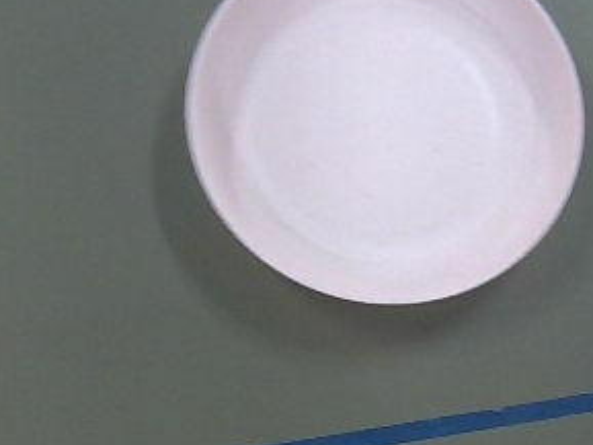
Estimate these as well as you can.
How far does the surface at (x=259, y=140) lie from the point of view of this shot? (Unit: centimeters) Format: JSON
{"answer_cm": 50.5}
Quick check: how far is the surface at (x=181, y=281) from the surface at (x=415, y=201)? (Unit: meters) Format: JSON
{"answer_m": 0.127}
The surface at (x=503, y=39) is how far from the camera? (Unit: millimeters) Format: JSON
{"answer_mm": 519}
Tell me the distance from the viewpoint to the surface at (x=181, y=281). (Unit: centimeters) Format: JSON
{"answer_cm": 49.0}
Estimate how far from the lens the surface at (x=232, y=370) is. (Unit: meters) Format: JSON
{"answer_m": 0.478}
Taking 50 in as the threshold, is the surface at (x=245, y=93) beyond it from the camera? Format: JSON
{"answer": false}
